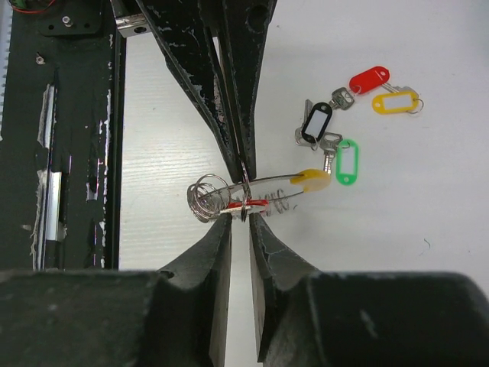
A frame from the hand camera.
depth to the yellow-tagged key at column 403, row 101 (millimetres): 321
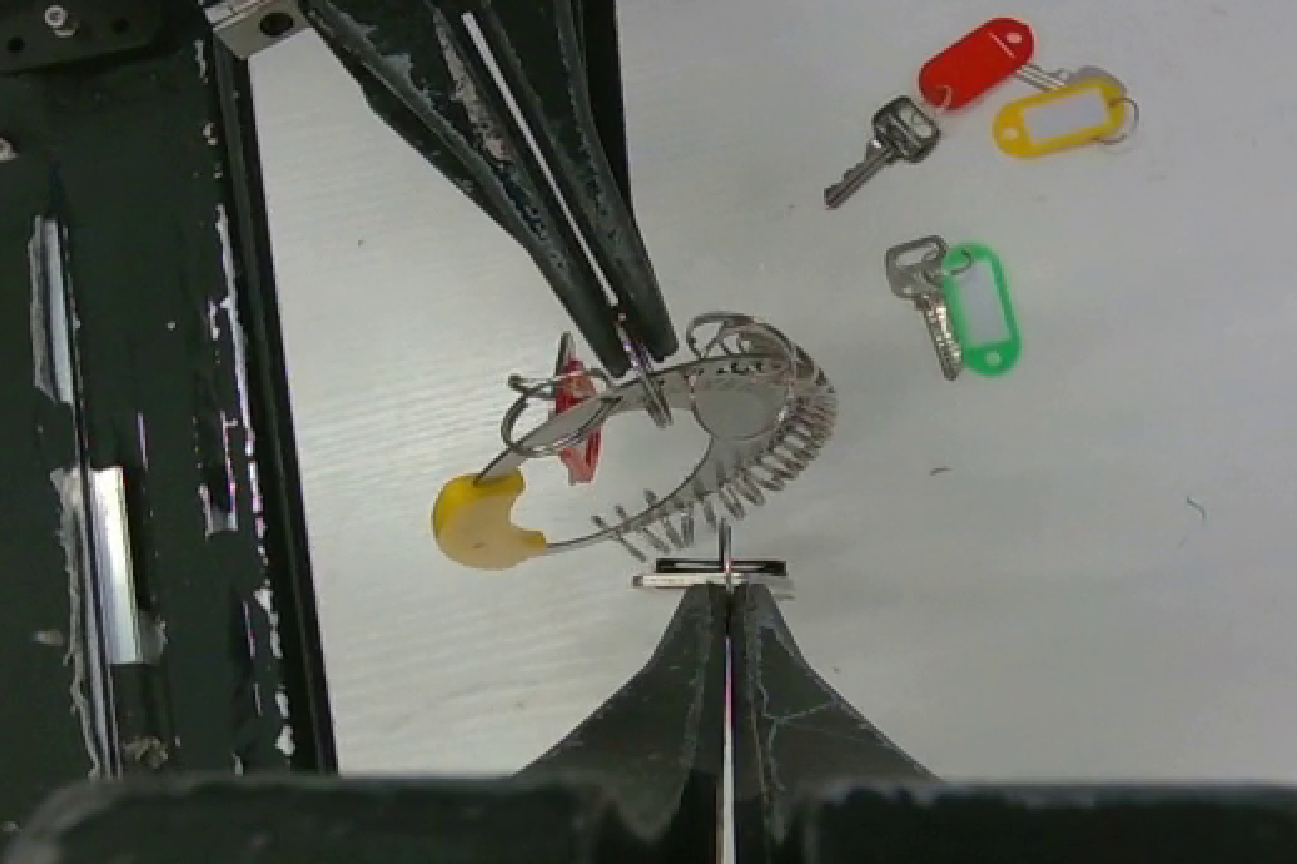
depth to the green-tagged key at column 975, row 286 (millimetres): 348
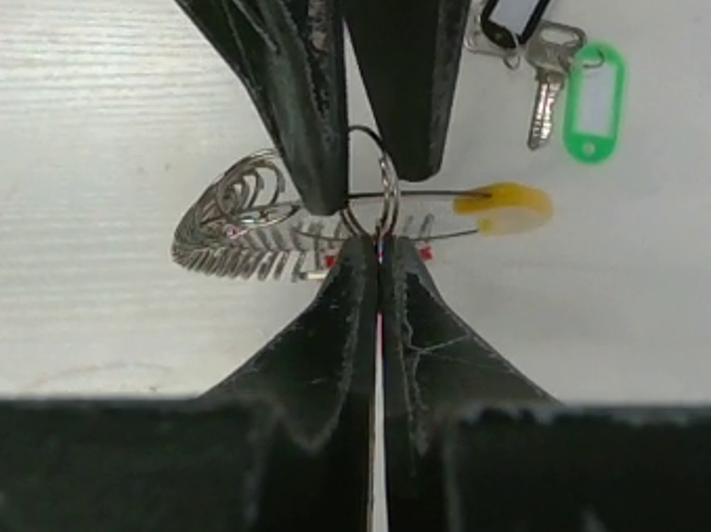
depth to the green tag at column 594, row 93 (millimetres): 327
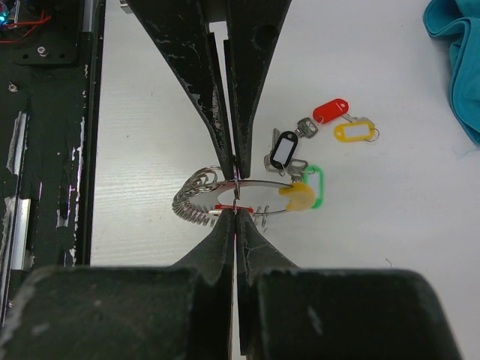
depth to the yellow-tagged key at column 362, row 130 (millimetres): 346
